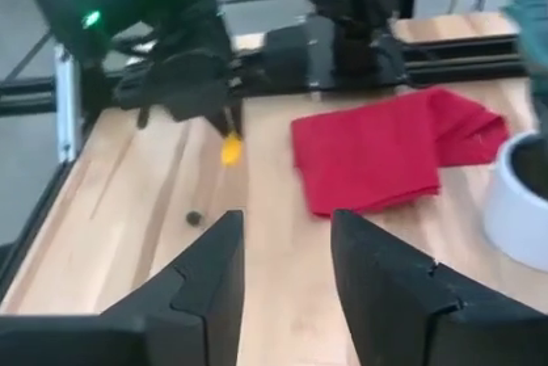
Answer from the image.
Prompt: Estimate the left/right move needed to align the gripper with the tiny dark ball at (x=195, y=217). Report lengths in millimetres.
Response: 65 millimetres left

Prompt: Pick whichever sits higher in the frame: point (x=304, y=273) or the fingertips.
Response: the fingertips

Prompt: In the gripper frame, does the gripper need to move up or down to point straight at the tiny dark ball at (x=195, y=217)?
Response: down

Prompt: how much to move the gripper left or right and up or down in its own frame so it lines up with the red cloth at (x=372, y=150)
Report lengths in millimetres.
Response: 120 millimetres right, 100 millimetres down

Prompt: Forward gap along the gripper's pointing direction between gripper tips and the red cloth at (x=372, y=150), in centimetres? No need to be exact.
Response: 32 centimetres

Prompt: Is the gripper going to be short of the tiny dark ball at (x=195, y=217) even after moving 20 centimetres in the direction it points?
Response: yes

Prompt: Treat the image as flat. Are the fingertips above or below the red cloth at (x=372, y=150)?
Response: below

